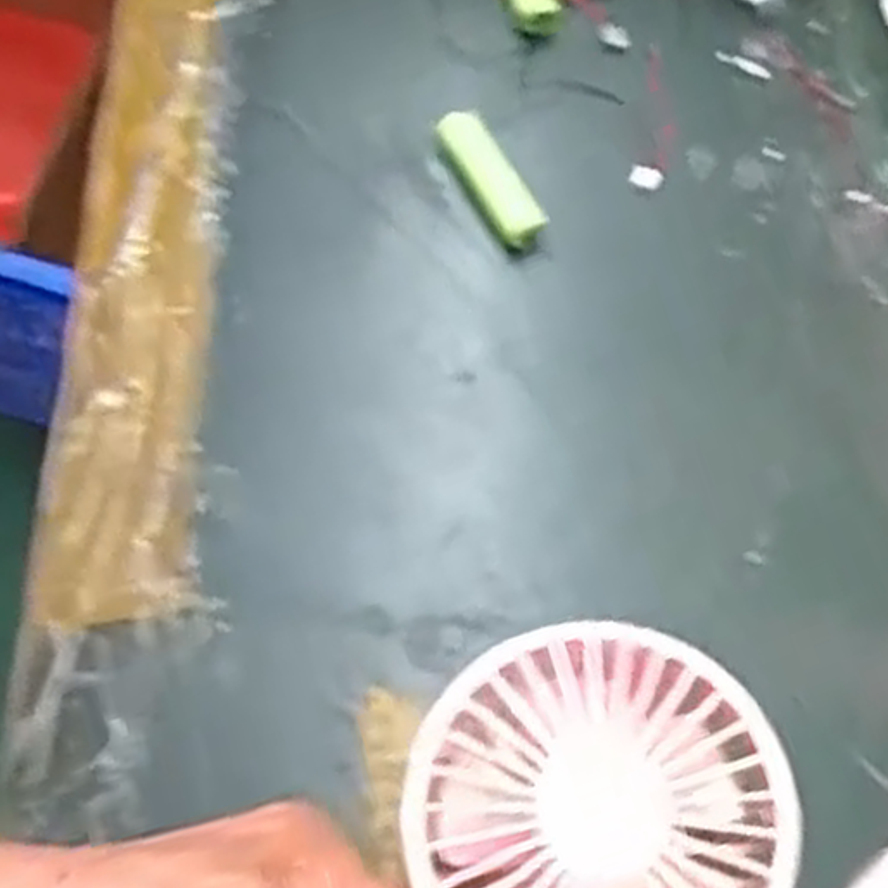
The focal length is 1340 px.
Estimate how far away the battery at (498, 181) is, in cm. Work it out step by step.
Edge pixels: (446, 114), (534, 246)
Real size ~ 5.4 cm
Apparent size = sqrt((534 - 446)**2 + (246 - 114)**2) = 159 px
Depth = focal length * real size / apparent size = 1340 * 5.4 / 159 = 45.5 cm
